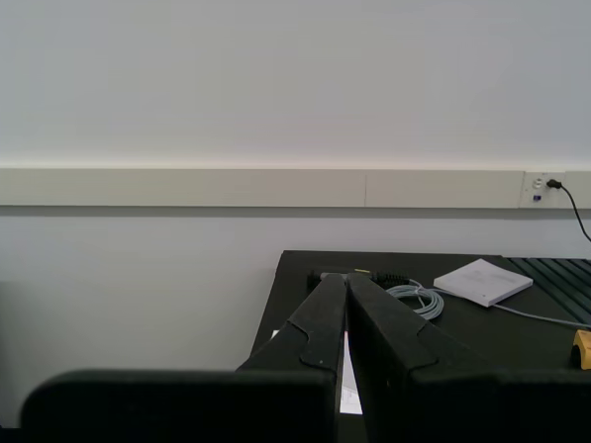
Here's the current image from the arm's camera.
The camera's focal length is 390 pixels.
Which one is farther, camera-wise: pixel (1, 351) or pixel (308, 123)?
pixel (1, 351)

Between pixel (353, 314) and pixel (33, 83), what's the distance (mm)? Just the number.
1249

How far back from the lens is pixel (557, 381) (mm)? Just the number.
33

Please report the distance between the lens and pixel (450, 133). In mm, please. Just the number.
1024

